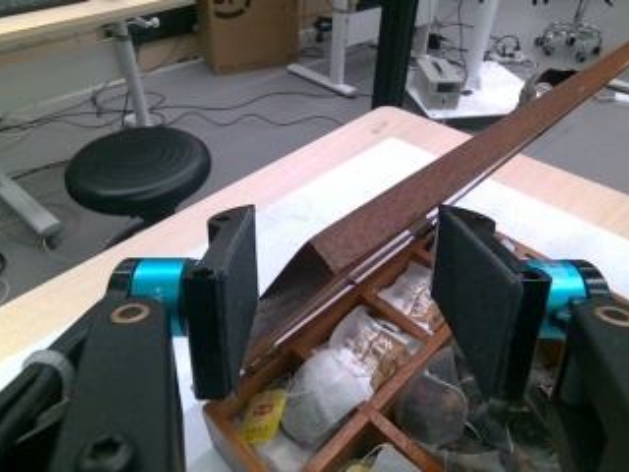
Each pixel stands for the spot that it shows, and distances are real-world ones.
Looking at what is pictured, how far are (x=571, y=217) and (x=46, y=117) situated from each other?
230.5cm

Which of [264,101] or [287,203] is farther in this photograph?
[264,101]

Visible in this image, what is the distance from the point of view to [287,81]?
2399 millimetres

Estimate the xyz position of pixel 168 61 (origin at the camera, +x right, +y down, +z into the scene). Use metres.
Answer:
(-0.871, -1.035, 2.500)

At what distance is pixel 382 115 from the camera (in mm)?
663

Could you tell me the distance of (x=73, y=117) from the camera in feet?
6.697

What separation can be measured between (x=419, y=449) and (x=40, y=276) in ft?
4.528

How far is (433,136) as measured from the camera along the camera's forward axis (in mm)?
612

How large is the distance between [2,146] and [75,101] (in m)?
0.489

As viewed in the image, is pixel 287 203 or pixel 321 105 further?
pixel 321 105

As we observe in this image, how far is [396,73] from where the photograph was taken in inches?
49.48

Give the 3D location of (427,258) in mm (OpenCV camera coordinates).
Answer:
(85, 17, 321)

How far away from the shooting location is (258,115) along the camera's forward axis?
208.7cm

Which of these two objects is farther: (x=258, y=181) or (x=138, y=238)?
(x=258, y=181)

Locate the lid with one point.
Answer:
(484, 160)

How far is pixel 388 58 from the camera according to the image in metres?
1.238

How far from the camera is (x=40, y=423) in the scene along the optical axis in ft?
0.189

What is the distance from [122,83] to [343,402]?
2.537 m
